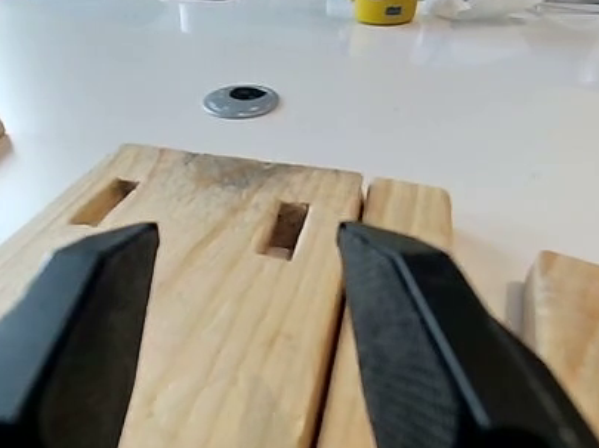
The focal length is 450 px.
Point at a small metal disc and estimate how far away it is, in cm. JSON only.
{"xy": [232, 102], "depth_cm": 32.6}
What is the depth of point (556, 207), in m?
0.21
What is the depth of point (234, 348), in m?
0.13
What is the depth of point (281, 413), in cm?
11.6
